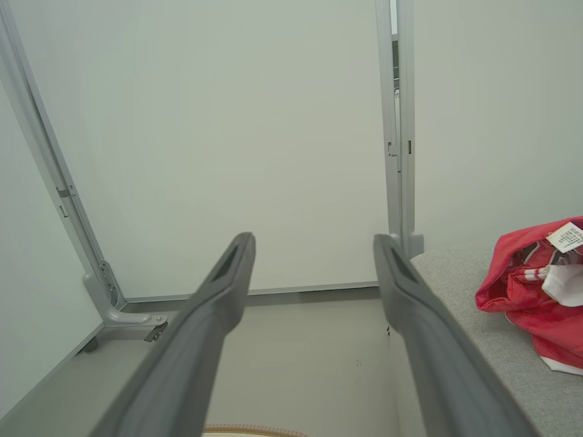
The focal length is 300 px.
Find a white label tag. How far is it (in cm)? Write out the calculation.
Pixel: (569, 237)
Opposite edges: (554, 246), (581, 230)
Apparent size = sqrt((581 - 554)^2 + (246 - 230)^2) = 31 px
Physical size: about 2.7 cm
Distance = focal length * physical size / apparent size = 300 * 2.7 / 31 = 26.1 cm
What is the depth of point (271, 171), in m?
0.85
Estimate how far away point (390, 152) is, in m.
0.80
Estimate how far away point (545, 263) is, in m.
0.29
